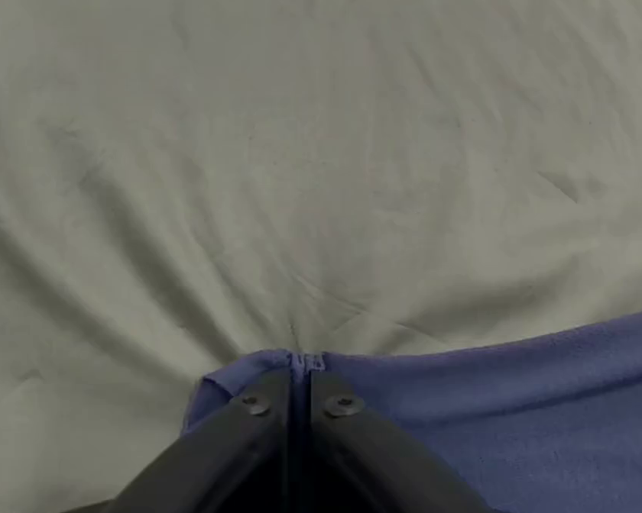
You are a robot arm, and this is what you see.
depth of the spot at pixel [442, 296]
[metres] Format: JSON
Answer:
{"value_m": 0.13}
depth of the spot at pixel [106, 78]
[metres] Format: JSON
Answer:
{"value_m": 0.13}
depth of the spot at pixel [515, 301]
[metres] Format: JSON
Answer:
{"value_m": 0.13}
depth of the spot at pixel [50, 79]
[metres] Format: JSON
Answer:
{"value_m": 0.13}
